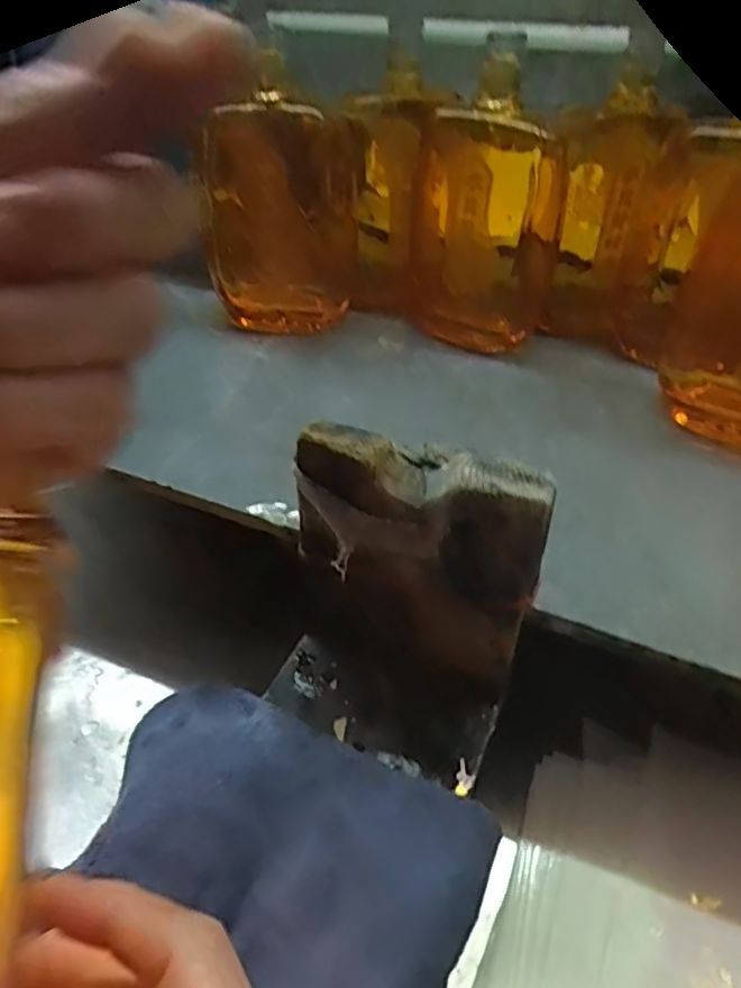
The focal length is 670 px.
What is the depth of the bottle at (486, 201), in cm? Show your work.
Opposite edges: (503, 48), (473, 352)
True span: about 22.7 cm
Span in pixels = sqrt((503 - 473)^2 + (352 - 48)^2) = 305 px
Distance = focal length * true span / span in pixels = 670 * 22.7 / 305 = 49.9 cm
